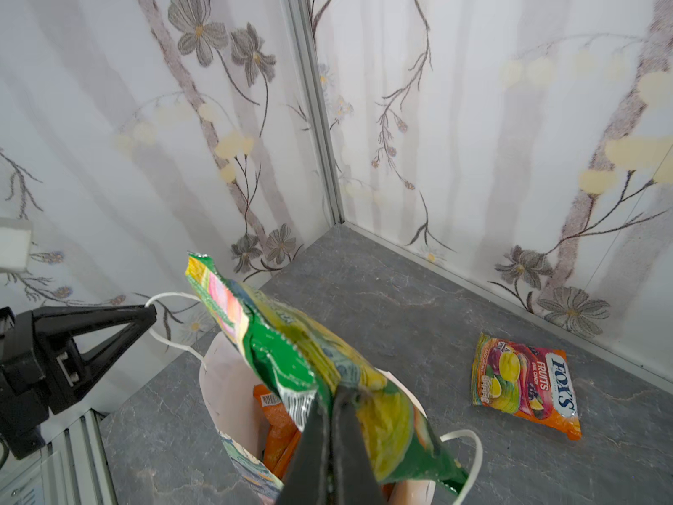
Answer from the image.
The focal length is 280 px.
The surface at column 477, row 103 vs the surface at column 76, row 309: how much deeper into the scene is the first?

23.3 cm

i need the depth for the surface at column 607, row 123

36.9 cm

How far from the camera would you say the surface at column 517, row 114 is?

42.9 cm

please estimate depth for the surface at column 329, row 226

86.7 cm

What is the depth value of the surface at column 70, row 393?

21.0 cm

